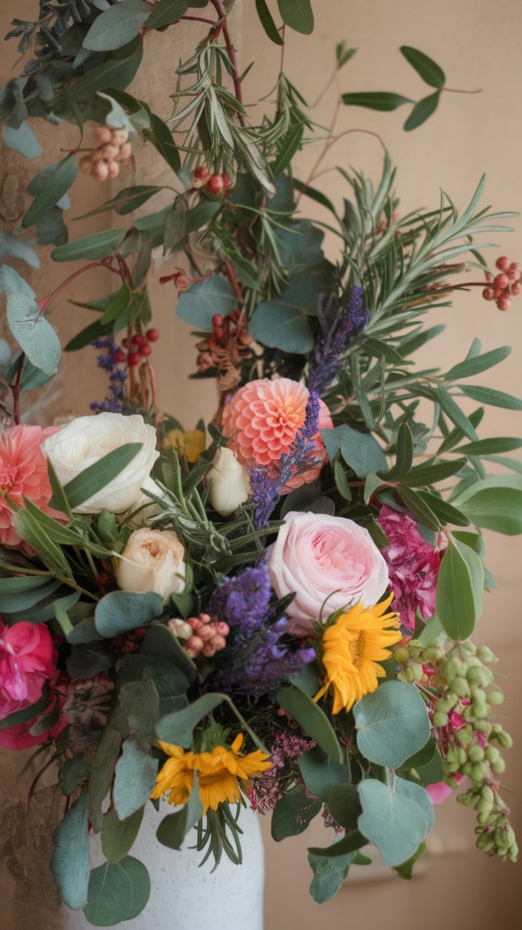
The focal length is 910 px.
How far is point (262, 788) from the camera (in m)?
0.56
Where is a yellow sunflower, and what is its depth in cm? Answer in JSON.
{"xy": [357, 652], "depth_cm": 51.5}
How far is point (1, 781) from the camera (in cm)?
67.8
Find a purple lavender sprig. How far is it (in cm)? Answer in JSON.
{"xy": [286, 465], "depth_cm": 54.4}
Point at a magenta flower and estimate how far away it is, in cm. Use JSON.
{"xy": [409, 566], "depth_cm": 58.4}
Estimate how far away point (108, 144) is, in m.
0.59
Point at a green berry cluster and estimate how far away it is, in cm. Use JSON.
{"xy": [474, 742], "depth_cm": 53.2}
